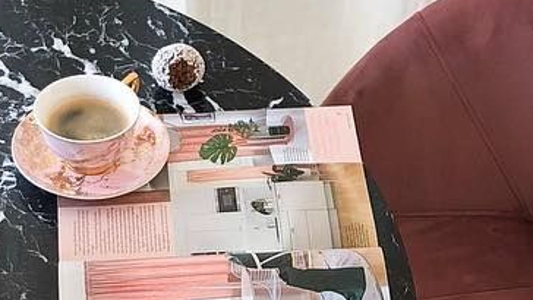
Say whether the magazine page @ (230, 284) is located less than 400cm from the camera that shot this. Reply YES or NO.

YES.

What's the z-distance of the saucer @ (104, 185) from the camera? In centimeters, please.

That's 199.7cm.

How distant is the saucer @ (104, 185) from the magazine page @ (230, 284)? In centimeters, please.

Just about 16.6cm.

